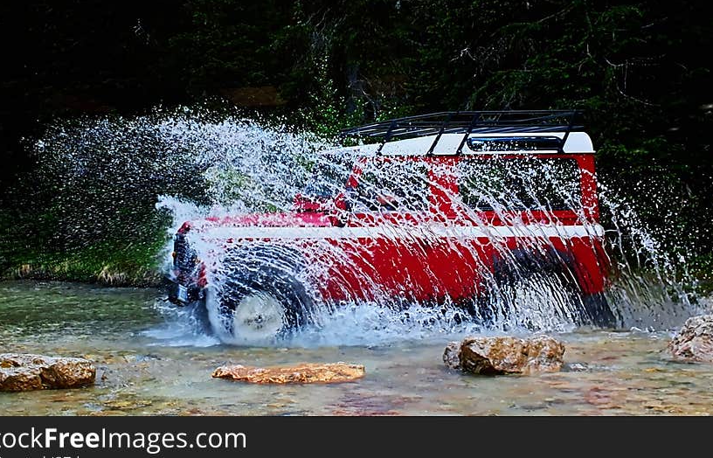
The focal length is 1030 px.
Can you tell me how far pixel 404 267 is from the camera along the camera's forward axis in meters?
10.8

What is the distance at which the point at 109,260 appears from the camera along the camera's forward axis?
789 inches

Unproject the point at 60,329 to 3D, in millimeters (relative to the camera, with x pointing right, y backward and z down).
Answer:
(-3541, -12362, 1208)

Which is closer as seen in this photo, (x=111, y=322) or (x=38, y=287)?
(x=111, y=322)

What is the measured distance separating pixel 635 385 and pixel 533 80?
11.5 metres

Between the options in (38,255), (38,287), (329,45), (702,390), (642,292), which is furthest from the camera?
(329,45)

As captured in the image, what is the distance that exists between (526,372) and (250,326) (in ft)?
10.5

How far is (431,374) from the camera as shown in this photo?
8.78m

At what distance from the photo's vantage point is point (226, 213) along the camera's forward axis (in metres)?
11.5

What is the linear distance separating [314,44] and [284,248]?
17.8 metres

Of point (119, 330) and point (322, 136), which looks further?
point (322, 136)

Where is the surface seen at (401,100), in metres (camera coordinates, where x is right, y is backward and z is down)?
(1.25, -28.81, -3.57)

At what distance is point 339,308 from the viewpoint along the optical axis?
10748 millimetres

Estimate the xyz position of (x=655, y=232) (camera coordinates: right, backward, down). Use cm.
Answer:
(517, -1786, 7)

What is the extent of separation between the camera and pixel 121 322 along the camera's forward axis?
12.9m

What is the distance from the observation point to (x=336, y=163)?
11492 millimetres

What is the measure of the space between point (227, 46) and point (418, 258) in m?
24.1

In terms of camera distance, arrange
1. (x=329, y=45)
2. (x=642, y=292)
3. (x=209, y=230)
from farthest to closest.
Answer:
(x=329, y=45) → (x=642, y=292) → (x=209, y=230)

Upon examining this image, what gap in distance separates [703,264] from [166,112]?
55.3 feet

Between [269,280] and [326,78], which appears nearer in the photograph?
[269,280]

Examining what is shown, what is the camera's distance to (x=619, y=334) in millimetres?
11016

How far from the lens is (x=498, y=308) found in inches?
441

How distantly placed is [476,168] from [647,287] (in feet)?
10.7
